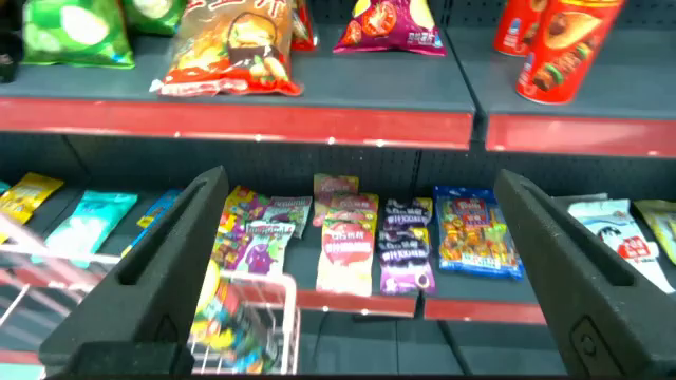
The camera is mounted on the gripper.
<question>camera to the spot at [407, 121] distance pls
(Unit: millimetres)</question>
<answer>392</answer>
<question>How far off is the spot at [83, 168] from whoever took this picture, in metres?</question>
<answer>0.900</answer>
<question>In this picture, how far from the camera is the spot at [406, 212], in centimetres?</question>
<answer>82.1</answer>
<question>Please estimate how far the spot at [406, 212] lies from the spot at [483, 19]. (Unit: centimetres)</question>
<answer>42.4</answer>
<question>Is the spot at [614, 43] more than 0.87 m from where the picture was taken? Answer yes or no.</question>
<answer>No</answer>
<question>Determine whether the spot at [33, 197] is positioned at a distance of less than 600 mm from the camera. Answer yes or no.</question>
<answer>No</answer>
